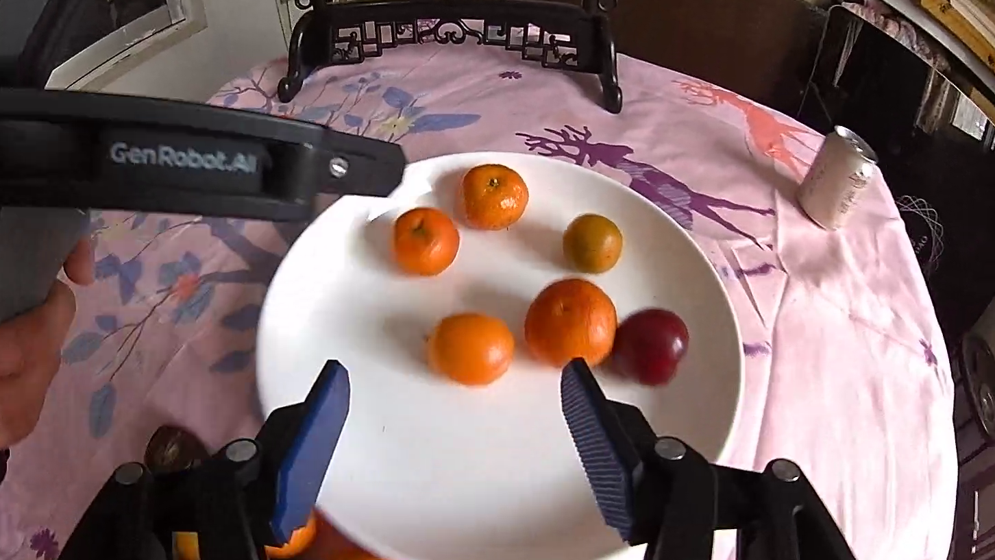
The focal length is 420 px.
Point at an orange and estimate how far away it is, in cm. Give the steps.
Position in the image: (471, 347)
Opposite edges: (426, 349), (514, 349)
Size in the image = 514 - 426 = 88 px
Real size ≈ 4.1 cm
Distance from the camera = focal length × real size / size in the image = 420 × 4.1 / 88 = 19.6 cm
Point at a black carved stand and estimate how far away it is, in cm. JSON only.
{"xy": [451, 32], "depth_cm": 44.4}
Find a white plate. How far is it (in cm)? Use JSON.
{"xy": [464, 498], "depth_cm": 16.8}
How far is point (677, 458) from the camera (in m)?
0.069
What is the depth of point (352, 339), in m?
0.222
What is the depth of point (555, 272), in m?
0.252
